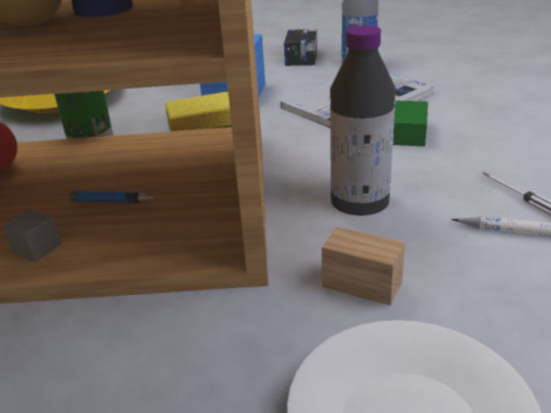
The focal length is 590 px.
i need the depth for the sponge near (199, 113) 75.2 cm
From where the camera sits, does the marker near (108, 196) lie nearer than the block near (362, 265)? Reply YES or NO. NO
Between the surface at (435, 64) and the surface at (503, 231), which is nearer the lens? the surface at (503, 231)
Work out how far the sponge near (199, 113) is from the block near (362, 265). 36.8 cm
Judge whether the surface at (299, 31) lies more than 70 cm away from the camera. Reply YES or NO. YES
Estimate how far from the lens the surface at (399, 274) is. 48.1 cm
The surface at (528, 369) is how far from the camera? 41.4 cm
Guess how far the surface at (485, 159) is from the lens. 67.0 cm
